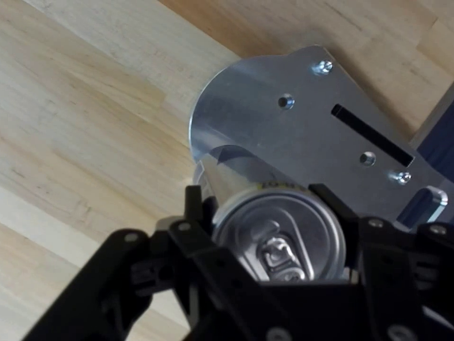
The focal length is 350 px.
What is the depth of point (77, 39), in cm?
33.3
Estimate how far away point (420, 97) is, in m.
0.356
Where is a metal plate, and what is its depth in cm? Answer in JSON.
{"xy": [297, 136], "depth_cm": 34.0}
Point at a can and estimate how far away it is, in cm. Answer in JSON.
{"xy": [276, 226], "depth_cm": 13.1}
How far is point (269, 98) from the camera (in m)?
0.331
